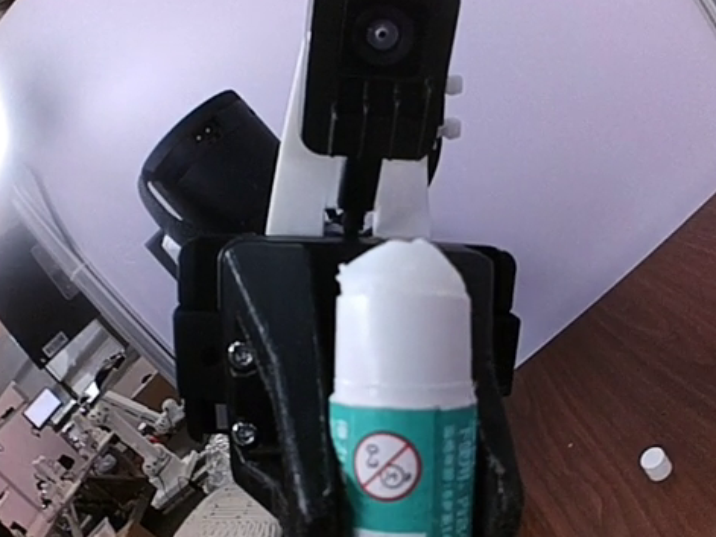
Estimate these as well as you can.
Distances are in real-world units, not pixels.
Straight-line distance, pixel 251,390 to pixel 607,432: 48 centimeters.
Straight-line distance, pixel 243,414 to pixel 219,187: 11 centimeters.
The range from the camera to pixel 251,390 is 12 centimeters.
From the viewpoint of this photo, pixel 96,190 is 68 centimeters away.
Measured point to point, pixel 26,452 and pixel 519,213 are 405 centimeters apart.
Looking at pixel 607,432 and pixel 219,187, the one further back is pixel 607,432.
